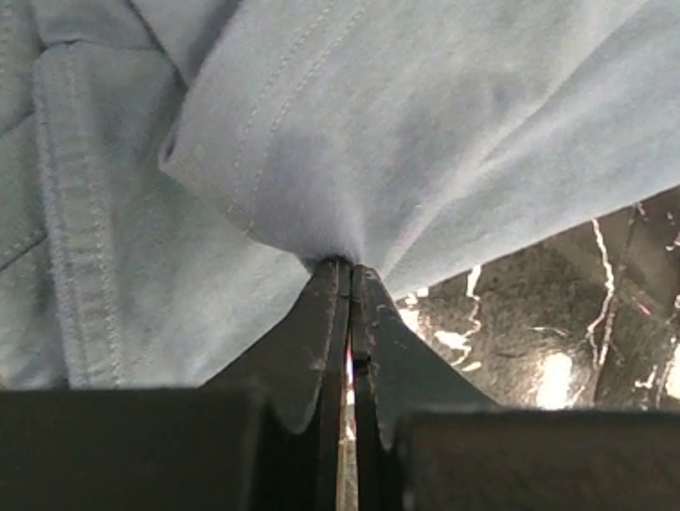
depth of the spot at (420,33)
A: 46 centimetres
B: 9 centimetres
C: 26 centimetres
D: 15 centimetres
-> D: 15 centimetres
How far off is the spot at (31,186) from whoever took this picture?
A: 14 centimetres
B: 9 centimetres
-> A: 14 centimetres
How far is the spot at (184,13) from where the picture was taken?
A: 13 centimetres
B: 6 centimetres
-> A: 13 centimetres
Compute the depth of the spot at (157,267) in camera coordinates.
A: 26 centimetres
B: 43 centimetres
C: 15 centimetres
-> C: 15 centimetres
